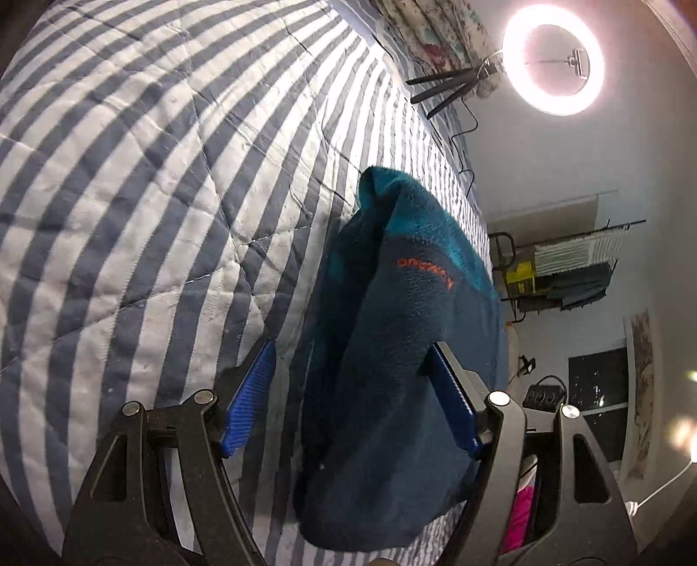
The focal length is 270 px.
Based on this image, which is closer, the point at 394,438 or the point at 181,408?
the point at 181,408

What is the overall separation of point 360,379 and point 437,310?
0.051 m

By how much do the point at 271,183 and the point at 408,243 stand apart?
86 mm

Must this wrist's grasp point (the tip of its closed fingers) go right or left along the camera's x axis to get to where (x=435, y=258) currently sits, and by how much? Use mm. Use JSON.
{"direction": "right", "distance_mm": 47}

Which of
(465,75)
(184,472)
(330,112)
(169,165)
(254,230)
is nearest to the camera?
(184,472)

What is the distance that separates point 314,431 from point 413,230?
0.424 feet

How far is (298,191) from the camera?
0.162 m

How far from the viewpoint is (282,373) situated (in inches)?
5.39

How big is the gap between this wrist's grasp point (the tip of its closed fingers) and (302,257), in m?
0.063

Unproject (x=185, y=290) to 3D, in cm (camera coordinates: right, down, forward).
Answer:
(-7.3, 0.5, 10.3)

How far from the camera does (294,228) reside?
0.516 ft

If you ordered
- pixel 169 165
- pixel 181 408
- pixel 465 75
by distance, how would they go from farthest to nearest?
pixel 465 75 > pixel 169 165 > pixel 181 408

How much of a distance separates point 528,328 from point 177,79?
161.65 inches

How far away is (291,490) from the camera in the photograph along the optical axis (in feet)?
0.400

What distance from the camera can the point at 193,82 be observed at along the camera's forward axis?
101 mm

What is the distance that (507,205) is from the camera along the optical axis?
2.118m

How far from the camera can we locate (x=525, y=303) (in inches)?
102.77

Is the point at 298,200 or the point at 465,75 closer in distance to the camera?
the point at 298,200

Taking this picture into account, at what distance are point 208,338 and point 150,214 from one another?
0.207 ft

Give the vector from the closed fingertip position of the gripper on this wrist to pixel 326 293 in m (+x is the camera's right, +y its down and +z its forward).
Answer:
(-0.015, -0.026, 0.038)

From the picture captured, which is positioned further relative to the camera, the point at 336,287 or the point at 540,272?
the point at 540,272

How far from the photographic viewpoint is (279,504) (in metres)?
0.113

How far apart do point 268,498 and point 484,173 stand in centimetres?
232.6

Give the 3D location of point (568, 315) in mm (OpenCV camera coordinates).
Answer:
(3070, 517, 2815)

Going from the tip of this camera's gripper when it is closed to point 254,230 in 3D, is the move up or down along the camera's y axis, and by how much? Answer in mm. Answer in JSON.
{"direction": "up", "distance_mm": 61}

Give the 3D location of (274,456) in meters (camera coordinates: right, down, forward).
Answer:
(-0.042, 0.099, 0.121)

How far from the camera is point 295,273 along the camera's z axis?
0.505 ft
